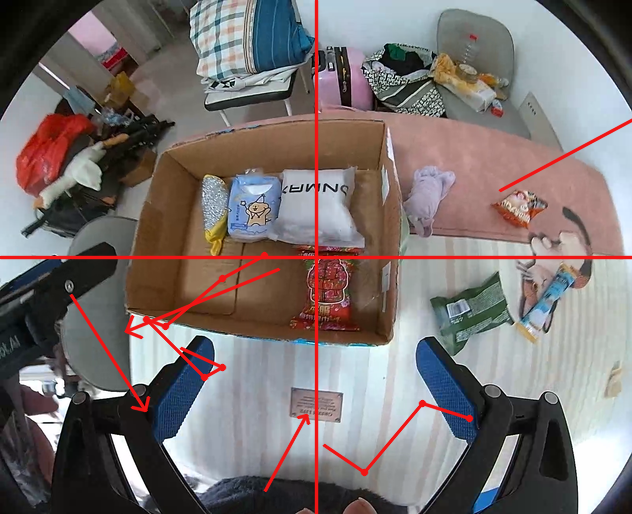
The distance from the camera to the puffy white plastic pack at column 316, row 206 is 0.281 meters.
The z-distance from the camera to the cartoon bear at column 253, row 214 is 0.330 meters.
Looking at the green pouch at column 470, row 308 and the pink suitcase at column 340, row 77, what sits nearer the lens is the green pouch.
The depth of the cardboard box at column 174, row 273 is 0.349 meters.
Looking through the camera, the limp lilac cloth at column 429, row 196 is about 0.291 meters away.
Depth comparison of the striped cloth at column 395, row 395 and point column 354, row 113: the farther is point column 354, row 113.
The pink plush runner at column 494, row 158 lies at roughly 0.315 meters from the camera.
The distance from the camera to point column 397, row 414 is 0.278 meters.
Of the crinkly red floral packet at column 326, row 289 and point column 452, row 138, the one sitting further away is point column 452, row 138.
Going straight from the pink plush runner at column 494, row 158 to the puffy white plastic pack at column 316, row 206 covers 0.347 meters.
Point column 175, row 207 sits 0.343 meters from the camera.
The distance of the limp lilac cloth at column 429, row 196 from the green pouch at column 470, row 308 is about 0.158 meters.
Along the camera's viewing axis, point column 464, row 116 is 0.640 meters out.
